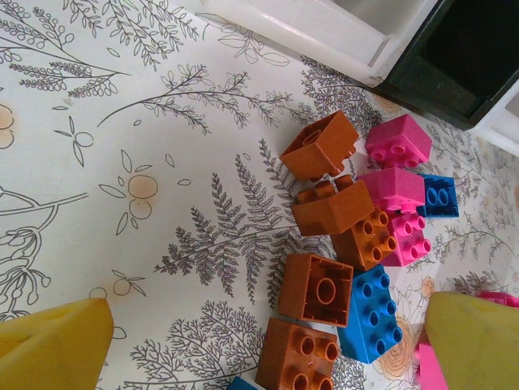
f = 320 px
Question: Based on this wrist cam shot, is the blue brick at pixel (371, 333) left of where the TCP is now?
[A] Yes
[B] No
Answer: B

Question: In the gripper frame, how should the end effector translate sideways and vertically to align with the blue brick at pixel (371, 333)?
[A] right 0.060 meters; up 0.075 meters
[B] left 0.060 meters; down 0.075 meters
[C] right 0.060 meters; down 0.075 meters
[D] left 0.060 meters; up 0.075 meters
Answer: C

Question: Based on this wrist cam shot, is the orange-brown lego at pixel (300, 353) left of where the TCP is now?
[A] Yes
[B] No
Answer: B

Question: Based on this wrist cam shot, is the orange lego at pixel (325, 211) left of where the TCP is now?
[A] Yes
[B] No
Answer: B

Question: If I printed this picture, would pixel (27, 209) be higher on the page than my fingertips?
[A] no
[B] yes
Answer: B

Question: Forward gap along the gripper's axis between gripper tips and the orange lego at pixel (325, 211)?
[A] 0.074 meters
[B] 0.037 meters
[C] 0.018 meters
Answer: A

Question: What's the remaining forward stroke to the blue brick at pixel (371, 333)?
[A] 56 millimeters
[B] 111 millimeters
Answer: A

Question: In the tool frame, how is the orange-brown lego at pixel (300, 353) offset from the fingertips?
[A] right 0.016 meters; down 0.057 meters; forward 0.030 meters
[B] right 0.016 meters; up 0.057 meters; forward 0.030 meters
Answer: A

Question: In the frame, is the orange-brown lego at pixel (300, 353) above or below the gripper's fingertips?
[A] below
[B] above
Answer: A

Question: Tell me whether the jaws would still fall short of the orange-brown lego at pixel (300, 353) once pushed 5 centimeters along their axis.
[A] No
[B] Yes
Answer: A

